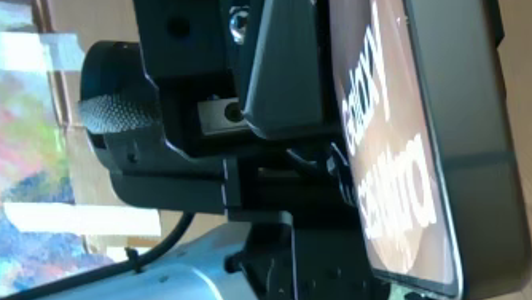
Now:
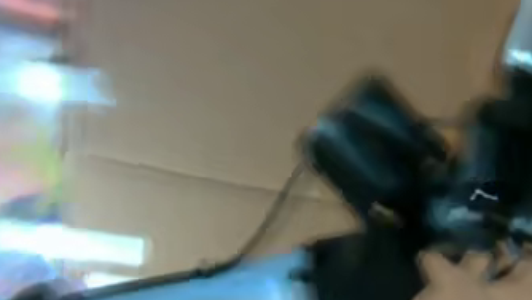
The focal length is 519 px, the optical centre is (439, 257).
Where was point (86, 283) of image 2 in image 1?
[110, 257]
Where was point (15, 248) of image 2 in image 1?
[34, 228]
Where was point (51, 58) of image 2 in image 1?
[27, 26]
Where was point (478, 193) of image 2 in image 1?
hidden
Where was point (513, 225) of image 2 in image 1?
hidden
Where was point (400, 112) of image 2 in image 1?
moved
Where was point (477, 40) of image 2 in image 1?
out of view
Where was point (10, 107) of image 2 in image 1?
out of view
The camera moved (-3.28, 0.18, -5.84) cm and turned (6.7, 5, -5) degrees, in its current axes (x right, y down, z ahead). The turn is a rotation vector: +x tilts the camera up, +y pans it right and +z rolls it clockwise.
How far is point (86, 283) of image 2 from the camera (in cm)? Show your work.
In image 1: (110, 257)
Lens distortion: small
Without the rotation = (110, 257) rotated by (-6.7, -5, 5) degrees = (40, 287)
Parallax in x = 40 - 86 = -46 px
Pixels from centre = 40 - 439 = -399 px
Depth = (focal length * move right - pixels from centre * move ahead) / parallax = (519 * (-3.28) - (-399) * (-5.84)) / (-46) = (-1702.32 - 2330.16) / (-46) = -4032.48 / (-46) = 87.7 cm
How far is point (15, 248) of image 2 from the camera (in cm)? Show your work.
In image 1: (34, 228)
Lens distortion: too large to triangulate
Depth by eye ~ 83.9 cm
